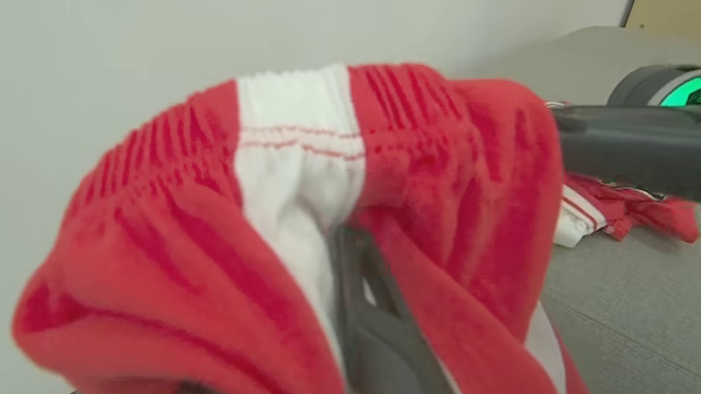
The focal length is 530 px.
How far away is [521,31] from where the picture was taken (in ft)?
3.708

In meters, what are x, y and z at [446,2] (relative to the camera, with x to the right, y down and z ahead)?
(0.158, -0.317, 0.851)

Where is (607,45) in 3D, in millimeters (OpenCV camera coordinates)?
(477, -281, 982)

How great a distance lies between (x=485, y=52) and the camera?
3.410 ft

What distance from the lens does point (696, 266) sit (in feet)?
1.452

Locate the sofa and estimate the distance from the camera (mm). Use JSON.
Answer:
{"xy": [668, 354], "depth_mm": 400}

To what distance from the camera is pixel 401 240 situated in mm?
94

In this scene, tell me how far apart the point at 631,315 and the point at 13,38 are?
0.526m

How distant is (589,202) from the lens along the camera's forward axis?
44.7 cm

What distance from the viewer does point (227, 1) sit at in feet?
1.739

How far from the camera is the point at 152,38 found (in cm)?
48.6

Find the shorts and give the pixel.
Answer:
(512,152)

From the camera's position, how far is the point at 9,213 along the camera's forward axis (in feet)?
1.502

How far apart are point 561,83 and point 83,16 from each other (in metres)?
0.635

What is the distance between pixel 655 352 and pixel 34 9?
541 millimetres

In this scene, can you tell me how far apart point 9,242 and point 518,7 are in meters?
0.984
